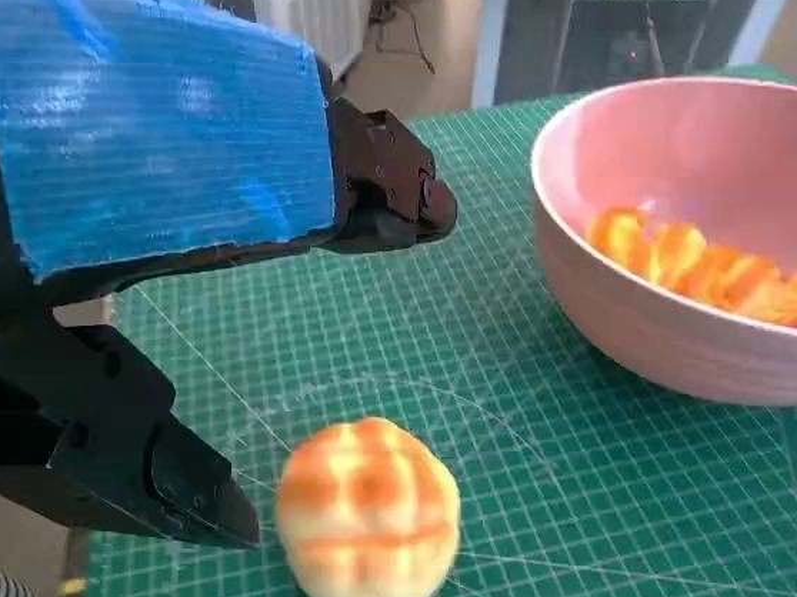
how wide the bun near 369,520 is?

about 7.2 cm

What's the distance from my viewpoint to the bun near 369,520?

about 19.2 cm

